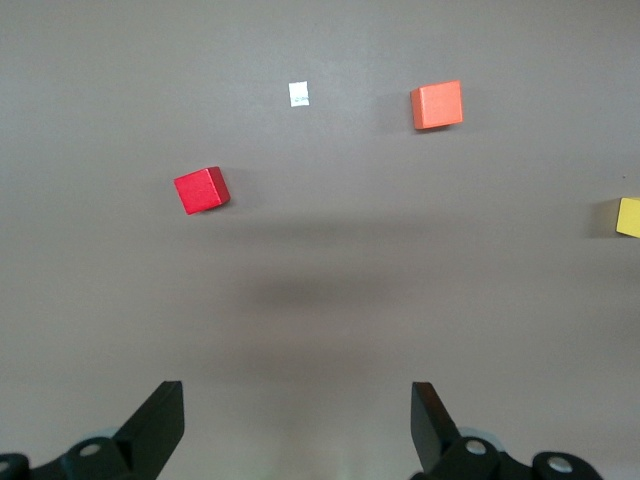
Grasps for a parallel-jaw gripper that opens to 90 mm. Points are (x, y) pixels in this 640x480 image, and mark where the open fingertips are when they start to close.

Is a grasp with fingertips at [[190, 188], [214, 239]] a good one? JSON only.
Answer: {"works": false, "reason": "finger_hits_object"}

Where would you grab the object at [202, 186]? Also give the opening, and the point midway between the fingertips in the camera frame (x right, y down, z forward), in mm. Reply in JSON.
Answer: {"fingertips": [[189, 164], [215, 213]], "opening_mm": 72, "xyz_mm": [-161, -73, 518]}

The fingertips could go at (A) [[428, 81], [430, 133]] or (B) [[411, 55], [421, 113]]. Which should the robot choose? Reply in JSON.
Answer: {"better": "A", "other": "finger_hits_object"}

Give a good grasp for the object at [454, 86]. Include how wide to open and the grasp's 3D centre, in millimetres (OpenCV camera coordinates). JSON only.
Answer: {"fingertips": [[433, 81], [437, 130]], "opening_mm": 61, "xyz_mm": [142, -175, 489]}

